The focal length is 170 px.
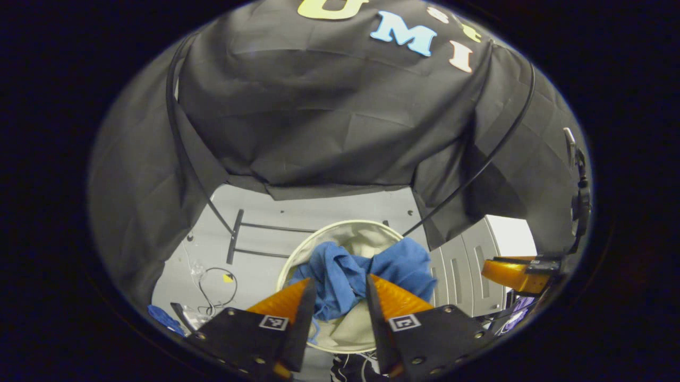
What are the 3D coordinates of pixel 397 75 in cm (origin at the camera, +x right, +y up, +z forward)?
(26.6, 61.8, 56.7)

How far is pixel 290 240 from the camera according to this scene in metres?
0.81

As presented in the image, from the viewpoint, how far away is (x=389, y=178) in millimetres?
1077

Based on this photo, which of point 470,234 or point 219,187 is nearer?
point 470,234

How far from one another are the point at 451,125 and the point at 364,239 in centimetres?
93.6

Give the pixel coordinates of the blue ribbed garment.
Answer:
(360,268)

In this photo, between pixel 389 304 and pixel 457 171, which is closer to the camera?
pixel 389 304

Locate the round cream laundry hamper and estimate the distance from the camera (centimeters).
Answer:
[340,226], 45.6 centimeters

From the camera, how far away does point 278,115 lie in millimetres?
624

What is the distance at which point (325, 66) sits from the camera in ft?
1.63

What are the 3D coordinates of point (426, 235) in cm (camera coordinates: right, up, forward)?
(59.8, -32.5, 102.0)

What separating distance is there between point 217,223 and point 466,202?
155.9 centimetres

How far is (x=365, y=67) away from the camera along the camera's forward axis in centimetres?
52.6

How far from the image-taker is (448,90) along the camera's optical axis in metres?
0.61

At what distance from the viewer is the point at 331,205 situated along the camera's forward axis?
973 mm

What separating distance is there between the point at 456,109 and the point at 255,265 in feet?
4.79

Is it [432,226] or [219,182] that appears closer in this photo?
[219,182]

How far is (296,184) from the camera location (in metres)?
0.92

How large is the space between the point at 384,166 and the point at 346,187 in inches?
10.82
